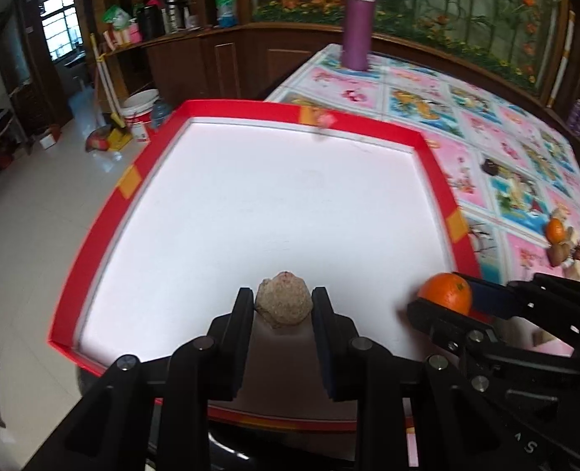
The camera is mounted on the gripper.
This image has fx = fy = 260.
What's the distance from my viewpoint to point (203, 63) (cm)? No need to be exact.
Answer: 110 cm.
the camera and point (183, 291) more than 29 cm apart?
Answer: No.
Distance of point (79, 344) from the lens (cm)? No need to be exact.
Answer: 11 cm.
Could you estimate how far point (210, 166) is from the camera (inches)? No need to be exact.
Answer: 8 in.
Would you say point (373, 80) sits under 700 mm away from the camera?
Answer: Yes.
